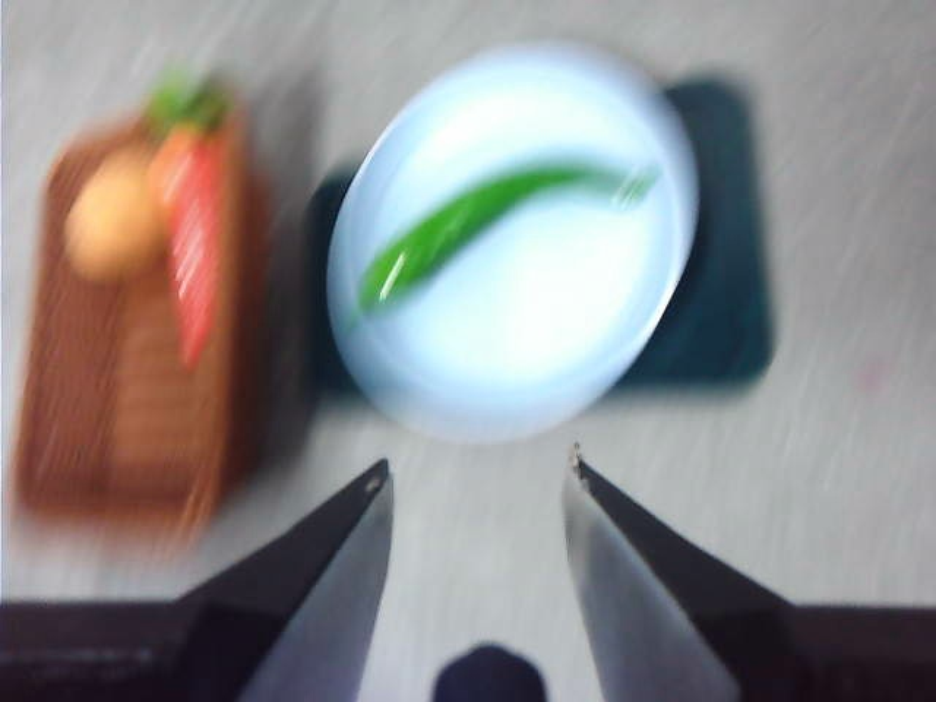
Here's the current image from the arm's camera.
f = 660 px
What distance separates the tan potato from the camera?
43.5 centimeters.
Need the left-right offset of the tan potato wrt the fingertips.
Left 23.9 centimeters.
